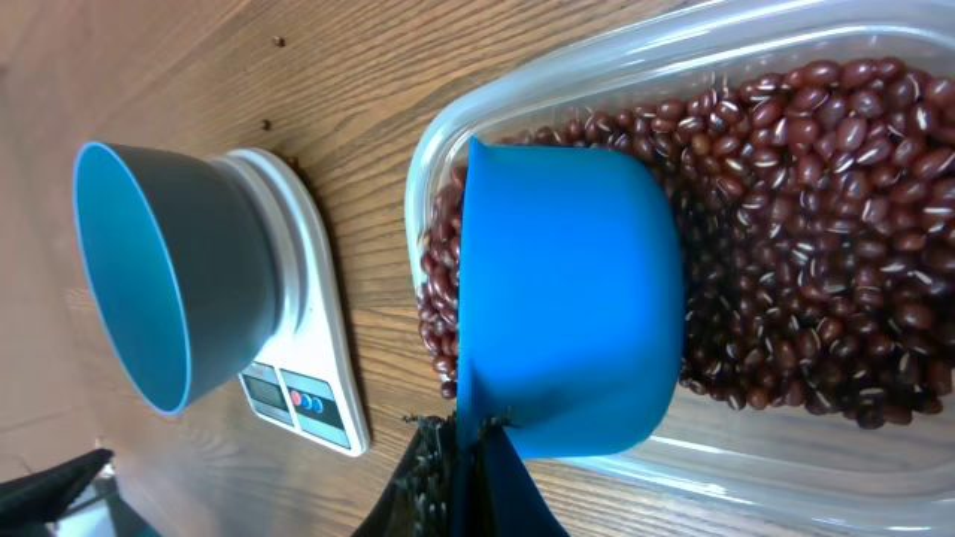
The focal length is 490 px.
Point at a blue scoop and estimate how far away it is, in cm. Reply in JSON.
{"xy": [567, 299], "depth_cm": 10.3}
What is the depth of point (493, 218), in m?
0.10
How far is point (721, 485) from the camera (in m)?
0.19
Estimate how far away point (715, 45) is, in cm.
10.8
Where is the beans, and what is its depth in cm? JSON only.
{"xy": [808, 224], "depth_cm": 12.1}
